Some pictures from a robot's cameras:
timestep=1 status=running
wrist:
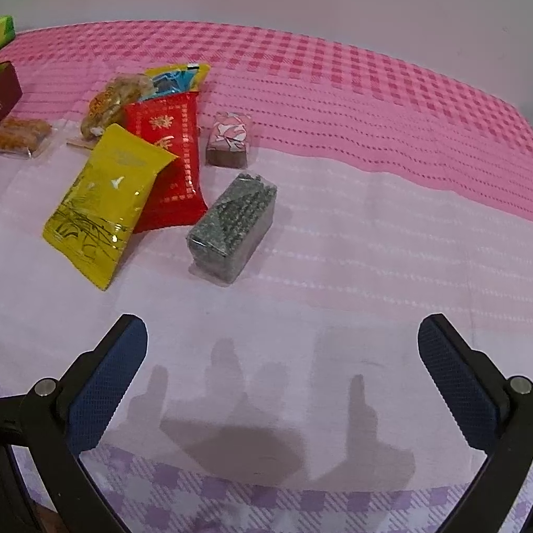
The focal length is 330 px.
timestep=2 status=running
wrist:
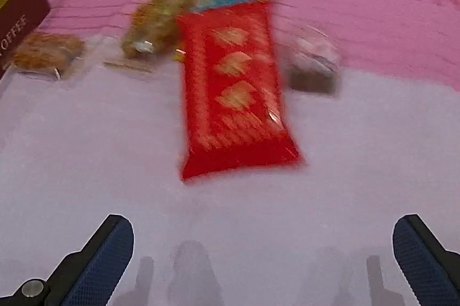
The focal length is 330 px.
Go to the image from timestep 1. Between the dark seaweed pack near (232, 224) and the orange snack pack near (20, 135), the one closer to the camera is the dark seaweed pack.
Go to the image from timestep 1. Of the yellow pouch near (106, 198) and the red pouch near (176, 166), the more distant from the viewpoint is the red pouch.
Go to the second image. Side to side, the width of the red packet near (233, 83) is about 5 cm.
